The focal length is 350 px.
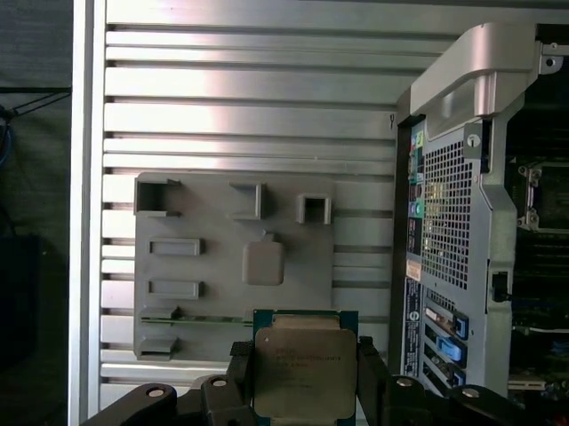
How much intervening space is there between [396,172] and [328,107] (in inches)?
4.06

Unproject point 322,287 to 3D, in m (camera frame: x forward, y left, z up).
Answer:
(0.389, -0.043, -0.078)

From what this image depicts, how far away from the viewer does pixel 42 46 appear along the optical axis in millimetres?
1253

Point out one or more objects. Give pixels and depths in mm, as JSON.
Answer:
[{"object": "cpu", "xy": [304, 369], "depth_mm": 147}]

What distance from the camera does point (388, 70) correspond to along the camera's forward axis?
1.279ft

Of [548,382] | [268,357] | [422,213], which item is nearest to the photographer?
[268,357]

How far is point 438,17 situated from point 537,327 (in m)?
0.333

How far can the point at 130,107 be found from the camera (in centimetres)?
39.2

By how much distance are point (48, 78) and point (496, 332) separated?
1532 mm

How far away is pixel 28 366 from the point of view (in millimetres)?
1242

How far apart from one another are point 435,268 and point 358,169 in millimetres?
139

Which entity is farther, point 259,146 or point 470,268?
point 259,146

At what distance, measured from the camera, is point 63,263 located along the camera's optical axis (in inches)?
48.78

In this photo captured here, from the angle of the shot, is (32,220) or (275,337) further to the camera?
(32,220)

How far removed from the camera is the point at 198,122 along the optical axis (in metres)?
0.392

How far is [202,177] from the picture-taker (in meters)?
0.387

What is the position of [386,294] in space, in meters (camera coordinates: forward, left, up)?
(0.396, -0.116, -0.087)

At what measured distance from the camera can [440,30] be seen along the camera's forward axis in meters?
0.389
